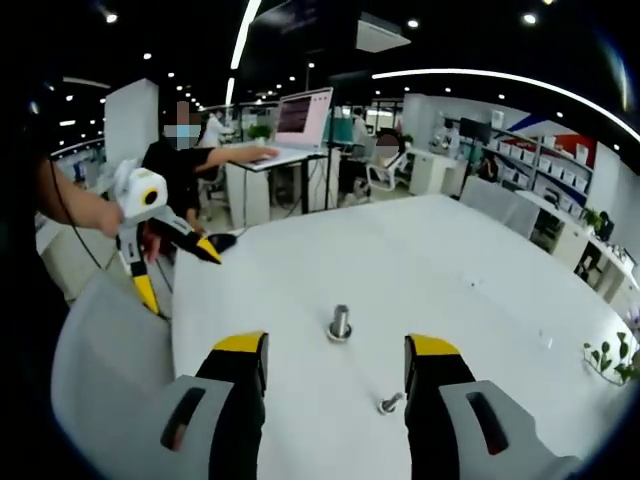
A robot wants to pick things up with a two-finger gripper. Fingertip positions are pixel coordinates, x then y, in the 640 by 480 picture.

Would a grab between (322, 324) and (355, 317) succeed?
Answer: Yes

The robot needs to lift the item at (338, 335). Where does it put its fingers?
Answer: [[319, 327], [358, 318]]

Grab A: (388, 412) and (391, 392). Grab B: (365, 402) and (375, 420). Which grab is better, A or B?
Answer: A

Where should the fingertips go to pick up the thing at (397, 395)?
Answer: [[371, 397], [411, 404]]

